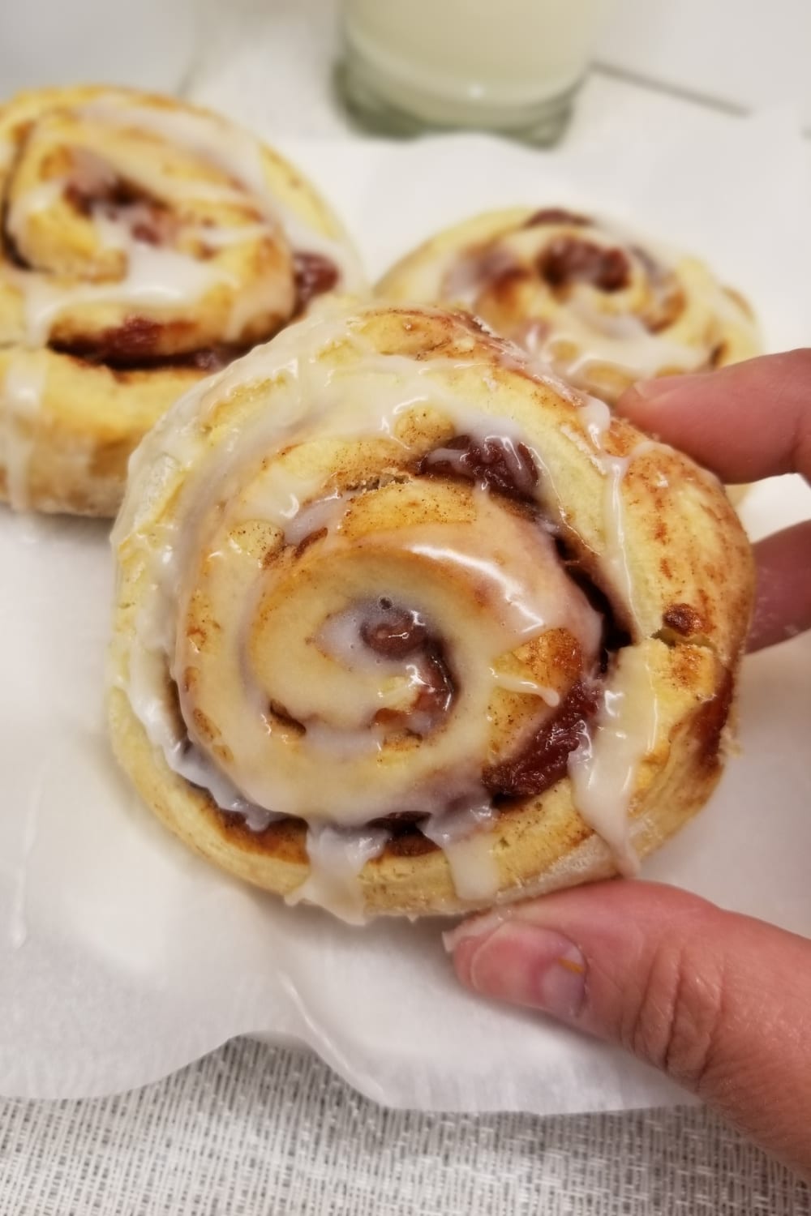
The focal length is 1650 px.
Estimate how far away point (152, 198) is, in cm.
29.8
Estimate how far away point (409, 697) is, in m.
0.221
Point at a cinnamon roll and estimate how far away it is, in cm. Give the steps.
Location: (421, 622)
Opposite edges: (114, 544), (727, 700)
Apparent size = √((727 - 114)² + (700 - 544)²) = 633 px
True size ≈ 8.6 cm
Distance from the camera = focal length × true size / apparent size = 1650 × 8.6 / 633 = 22.4 cm
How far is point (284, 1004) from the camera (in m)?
0.236
